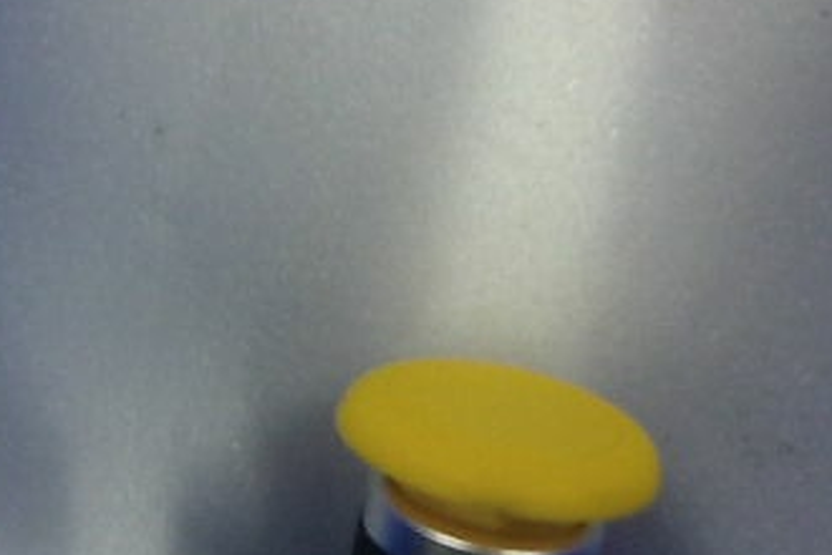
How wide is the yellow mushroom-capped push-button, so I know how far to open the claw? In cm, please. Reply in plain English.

I'd estimate 4.2 cm.

